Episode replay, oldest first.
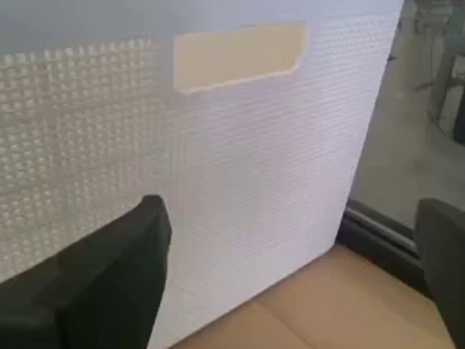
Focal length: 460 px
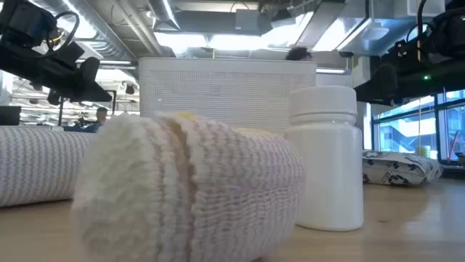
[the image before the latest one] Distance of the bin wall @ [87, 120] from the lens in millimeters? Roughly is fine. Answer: 171
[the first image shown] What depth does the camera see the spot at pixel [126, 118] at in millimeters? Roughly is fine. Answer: 181
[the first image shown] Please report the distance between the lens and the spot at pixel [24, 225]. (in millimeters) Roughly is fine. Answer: 175
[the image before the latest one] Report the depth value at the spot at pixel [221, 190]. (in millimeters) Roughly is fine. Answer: 240
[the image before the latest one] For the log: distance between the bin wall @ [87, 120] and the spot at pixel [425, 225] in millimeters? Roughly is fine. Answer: 124
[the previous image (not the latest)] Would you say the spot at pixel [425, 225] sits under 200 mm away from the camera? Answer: Yep
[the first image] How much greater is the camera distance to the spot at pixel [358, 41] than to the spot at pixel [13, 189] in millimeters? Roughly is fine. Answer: 88
